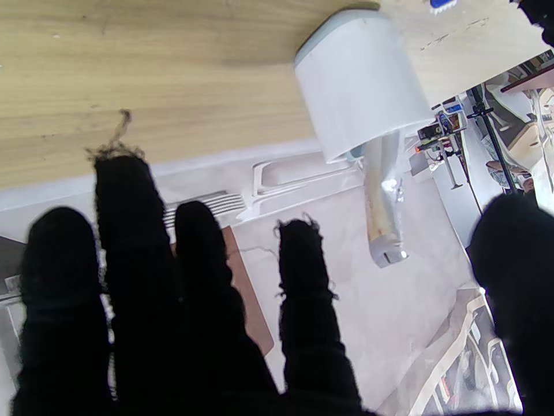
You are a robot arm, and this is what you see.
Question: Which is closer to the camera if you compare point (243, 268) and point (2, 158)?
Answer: point (2, 158)

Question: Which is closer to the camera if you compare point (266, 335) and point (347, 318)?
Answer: point (266, 335)

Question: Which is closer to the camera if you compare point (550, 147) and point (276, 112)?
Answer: point (276, 112)

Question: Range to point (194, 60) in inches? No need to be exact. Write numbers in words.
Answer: ten inches

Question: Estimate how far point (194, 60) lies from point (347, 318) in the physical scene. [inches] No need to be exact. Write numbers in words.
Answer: twenty-six inches

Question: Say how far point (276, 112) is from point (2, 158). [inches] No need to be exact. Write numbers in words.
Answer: fourteen inches

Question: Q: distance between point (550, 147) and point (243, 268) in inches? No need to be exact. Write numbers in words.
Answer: seventy-two inches

